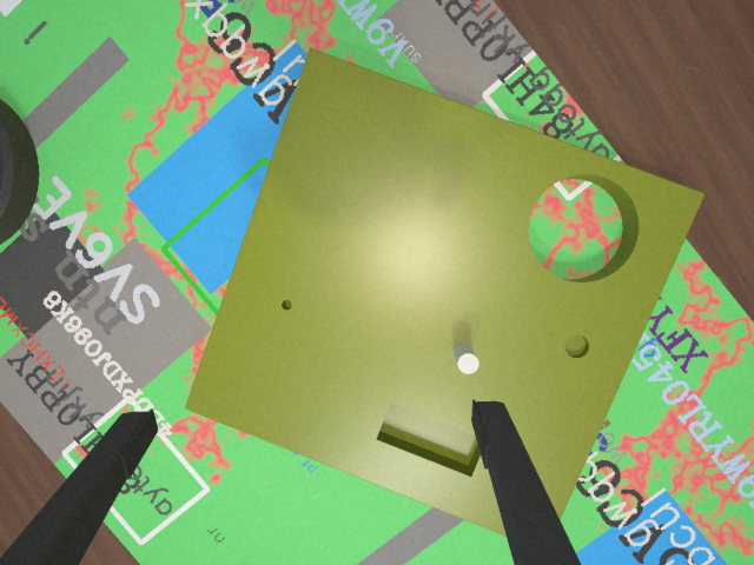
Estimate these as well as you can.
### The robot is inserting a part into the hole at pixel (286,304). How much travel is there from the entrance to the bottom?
0.3 inches

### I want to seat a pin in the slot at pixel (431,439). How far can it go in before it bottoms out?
0.5 inches

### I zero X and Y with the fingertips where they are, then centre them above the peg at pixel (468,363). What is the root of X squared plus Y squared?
2.0 inches

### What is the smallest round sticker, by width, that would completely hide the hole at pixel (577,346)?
0.4 inches

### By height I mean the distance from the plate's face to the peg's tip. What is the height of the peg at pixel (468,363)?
0.9 inches

